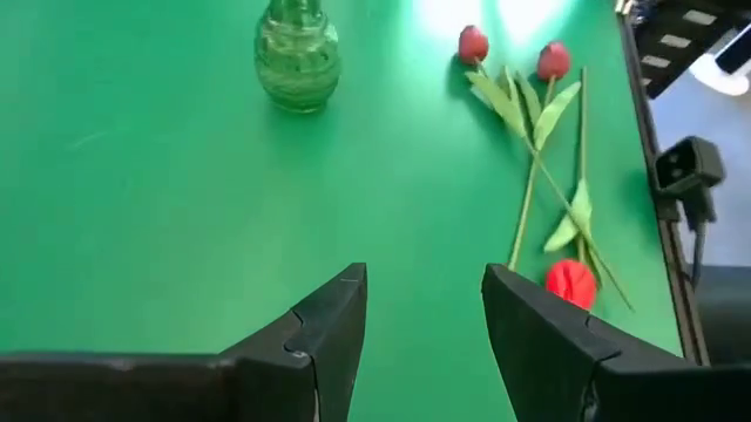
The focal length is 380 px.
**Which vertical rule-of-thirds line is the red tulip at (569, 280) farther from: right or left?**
Left.

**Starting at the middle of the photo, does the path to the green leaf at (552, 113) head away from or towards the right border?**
Towards.

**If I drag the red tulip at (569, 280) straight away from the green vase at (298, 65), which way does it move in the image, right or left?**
Right.

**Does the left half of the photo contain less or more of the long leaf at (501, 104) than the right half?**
Less.

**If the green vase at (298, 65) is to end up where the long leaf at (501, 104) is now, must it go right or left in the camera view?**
Right.

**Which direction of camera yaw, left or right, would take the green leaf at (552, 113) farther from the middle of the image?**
Left.

